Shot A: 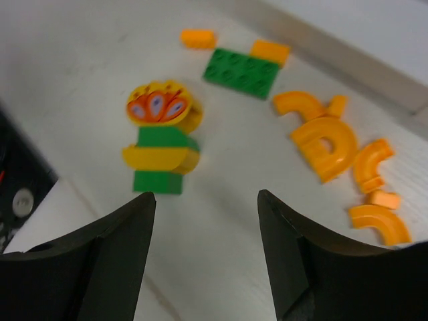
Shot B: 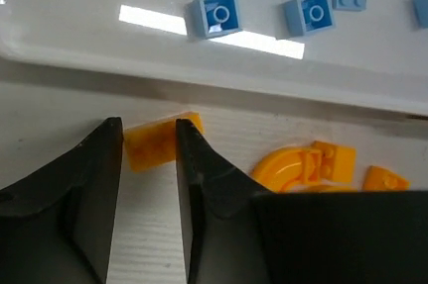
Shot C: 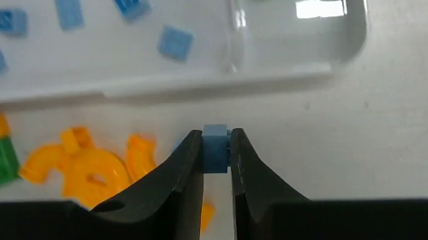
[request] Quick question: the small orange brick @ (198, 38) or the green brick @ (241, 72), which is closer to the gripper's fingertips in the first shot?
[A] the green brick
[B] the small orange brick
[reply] [A] the green brick
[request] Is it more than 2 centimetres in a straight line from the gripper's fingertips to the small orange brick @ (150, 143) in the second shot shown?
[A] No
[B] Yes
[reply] [A] No
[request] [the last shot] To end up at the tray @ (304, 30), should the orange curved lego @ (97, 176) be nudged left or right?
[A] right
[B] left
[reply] [A] right
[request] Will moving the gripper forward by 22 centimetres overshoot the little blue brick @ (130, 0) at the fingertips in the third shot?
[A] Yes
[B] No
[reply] [A] Yes
